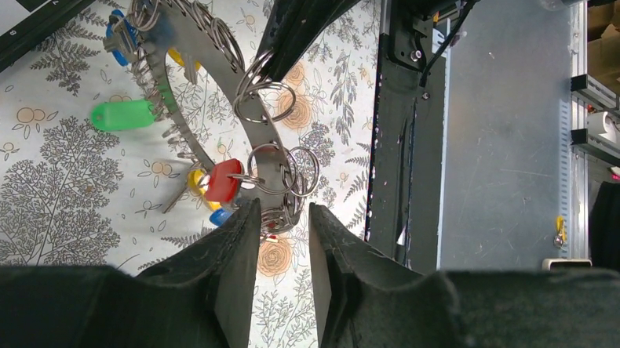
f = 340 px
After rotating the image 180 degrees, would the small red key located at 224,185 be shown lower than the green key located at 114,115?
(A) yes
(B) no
B
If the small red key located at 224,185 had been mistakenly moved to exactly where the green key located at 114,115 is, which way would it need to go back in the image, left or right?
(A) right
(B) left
A
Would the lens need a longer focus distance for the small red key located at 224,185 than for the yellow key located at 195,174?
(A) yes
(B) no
B
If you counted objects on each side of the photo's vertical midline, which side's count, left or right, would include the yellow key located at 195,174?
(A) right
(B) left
B
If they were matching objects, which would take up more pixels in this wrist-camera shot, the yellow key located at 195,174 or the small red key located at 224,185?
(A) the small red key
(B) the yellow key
A
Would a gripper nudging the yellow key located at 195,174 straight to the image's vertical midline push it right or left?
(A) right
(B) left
A
